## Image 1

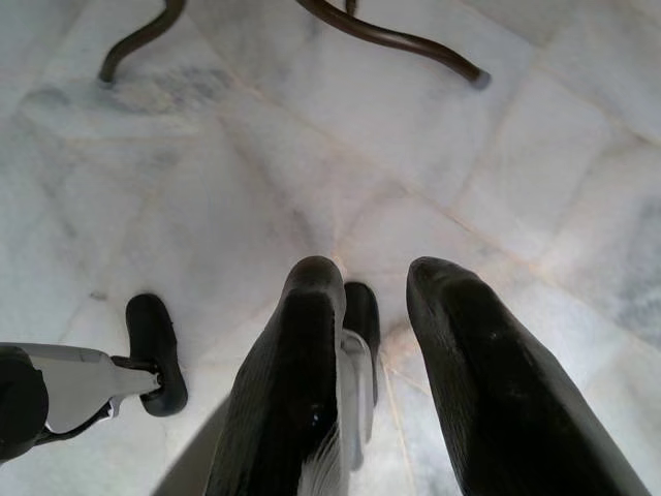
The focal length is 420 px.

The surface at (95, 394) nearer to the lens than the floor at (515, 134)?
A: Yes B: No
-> A
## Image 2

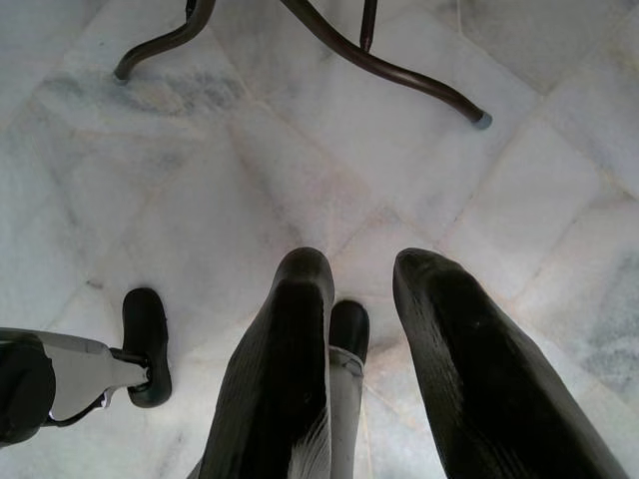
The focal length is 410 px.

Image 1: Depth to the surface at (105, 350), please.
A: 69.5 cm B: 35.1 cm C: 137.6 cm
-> A
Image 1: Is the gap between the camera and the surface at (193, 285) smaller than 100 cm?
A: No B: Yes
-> B
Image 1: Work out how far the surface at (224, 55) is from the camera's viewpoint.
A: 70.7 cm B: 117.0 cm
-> A
